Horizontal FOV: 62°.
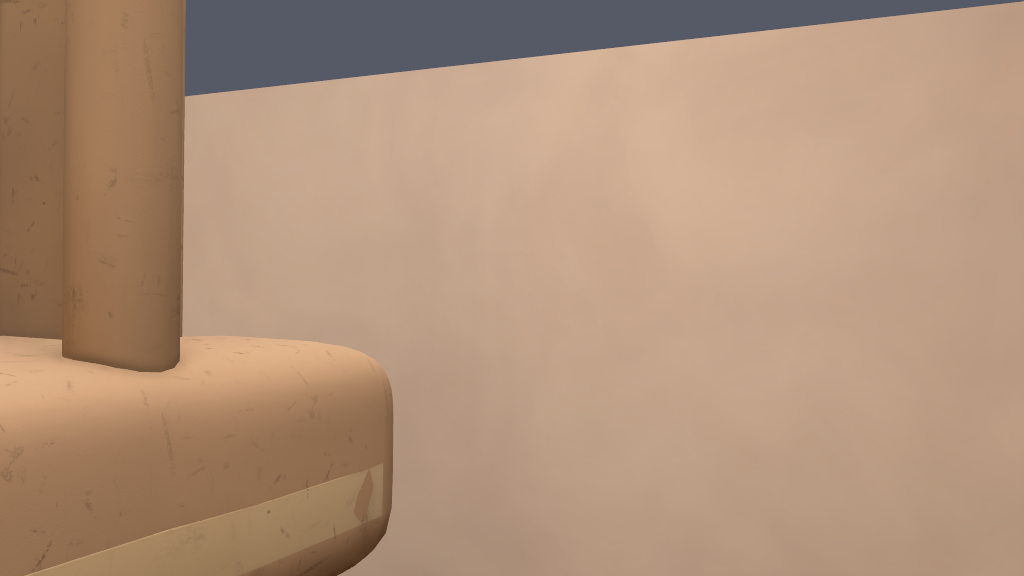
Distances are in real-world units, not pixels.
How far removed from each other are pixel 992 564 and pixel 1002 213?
469 millimetres

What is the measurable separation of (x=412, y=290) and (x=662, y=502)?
1.875 feet

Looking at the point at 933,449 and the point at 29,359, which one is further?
the point at 933,449

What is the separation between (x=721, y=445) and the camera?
1.299m

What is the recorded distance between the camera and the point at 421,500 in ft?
5.049

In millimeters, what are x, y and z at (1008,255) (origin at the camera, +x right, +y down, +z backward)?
(658, -43, -1130)

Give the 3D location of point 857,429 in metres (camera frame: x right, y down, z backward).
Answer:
(0.492, 0.201, -1.213)

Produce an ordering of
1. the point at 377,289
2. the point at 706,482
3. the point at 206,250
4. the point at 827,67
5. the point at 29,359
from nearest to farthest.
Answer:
the point at 29,359 → the point at 827,67 → the point at 706,482 → the point at 377,289 → the point at 206,250

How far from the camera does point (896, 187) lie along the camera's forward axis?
1190 millimetres

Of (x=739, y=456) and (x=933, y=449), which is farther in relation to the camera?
(x=739, y=456)

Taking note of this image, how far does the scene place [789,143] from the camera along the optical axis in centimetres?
125.3

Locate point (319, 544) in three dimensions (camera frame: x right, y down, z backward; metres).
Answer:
(-0.108, 0.144, -0.478)

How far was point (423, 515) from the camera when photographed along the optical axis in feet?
5.043

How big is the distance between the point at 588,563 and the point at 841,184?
0.714 metres

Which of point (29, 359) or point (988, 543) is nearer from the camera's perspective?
point (29, 359)

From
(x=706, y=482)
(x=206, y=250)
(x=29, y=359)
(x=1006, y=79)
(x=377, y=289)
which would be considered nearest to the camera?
(x=29, y=359)

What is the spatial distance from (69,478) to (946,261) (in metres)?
1.130

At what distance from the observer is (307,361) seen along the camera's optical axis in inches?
19.12

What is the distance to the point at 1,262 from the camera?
542mm

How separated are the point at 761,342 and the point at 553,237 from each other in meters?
0.376

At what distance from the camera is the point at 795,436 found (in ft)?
4.104

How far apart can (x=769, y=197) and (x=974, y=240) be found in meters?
0.277

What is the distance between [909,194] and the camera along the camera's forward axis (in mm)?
1182
